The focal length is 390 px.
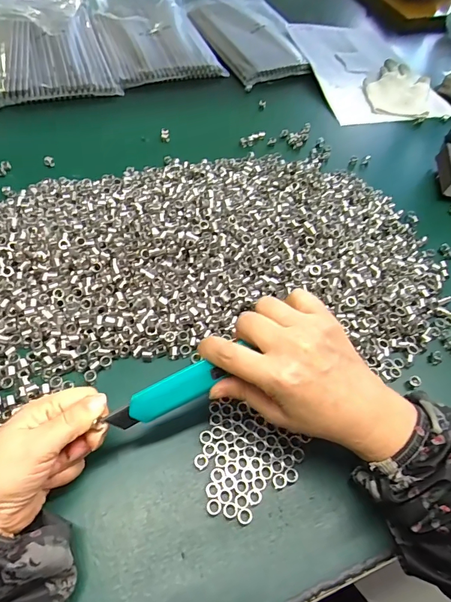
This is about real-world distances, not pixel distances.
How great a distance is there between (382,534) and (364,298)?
8.04 inches

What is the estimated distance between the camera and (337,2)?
99.8cm

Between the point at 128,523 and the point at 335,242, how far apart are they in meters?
0.330

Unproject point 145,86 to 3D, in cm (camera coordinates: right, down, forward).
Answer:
(-13.0, -34.7, 62.8)

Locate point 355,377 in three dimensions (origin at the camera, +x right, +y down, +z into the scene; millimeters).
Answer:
(88, 52, 262)

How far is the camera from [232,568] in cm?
27.0

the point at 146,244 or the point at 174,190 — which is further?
the point at 174,190

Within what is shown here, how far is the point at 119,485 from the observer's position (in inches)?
11.62

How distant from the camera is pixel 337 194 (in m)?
0.480

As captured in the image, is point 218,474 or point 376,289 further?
point 376,289

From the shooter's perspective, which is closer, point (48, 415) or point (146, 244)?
point (48, 415)

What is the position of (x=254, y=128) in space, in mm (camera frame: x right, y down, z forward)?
(44, -257, 579)

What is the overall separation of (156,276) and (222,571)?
24.7 centimetres

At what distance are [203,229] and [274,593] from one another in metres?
0.318

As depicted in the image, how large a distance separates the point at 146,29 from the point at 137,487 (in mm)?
755

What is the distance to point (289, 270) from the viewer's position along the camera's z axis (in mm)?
401

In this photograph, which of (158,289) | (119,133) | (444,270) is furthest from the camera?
(119,133)

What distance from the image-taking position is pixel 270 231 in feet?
1.414

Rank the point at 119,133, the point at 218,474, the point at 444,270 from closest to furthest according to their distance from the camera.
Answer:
the point at 218,474
the point at 444,270
the point at 119,133

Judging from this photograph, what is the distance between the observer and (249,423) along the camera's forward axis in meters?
0.321

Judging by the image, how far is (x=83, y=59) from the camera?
2.052 feet

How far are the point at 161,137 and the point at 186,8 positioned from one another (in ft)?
1.339

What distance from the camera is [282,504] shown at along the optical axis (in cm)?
29.6
